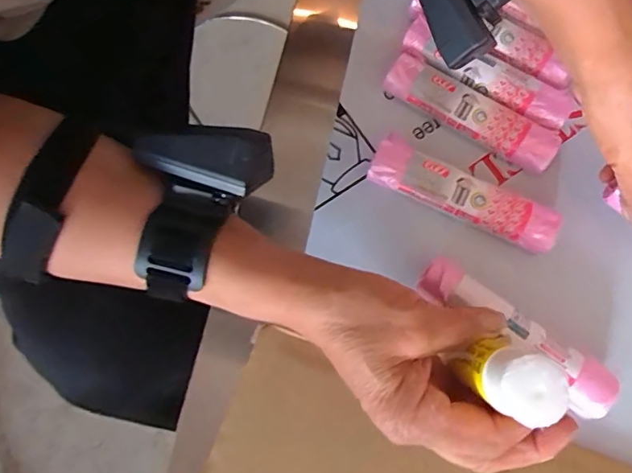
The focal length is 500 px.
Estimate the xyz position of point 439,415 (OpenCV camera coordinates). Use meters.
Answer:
(0.056, 0.079, 0.230)

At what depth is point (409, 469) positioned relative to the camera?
0.976 ft

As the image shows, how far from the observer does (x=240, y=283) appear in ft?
0.83

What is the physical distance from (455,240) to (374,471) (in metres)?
0.15

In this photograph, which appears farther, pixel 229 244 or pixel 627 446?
pixel 627 446

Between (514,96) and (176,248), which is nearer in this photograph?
(176,248)

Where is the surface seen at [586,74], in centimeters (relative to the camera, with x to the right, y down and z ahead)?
(13.3, -8.0, 23.1)

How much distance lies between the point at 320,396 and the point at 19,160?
209 millimetres

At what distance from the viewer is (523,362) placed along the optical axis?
20.6 cm

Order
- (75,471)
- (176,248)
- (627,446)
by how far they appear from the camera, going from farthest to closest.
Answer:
(75,471) → (627,446) → (176,248)

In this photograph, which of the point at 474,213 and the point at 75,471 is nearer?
the point at 474,213

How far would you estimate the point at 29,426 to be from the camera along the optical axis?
75.6 centimetres

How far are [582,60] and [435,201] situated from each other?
0.12 meters

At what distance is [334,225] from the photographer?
339 mm

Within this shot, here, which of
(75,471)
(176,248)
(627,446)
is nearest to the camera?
(176,248)

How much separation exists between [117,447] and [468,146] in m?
0.68

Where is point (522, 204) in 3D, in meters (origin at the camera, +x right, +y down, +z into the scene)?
(0.129, -0.021, 0.302)

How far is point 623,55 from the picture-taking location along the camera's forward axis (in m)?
0.22

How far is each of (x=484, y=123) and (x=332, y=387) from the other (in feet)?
0.63

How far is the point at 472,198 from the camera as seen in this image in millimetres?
305

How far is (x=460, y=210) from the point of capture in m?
0.31

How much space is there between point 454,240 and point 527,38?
0.15m

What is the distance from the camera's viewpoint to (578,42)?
227 millimetres
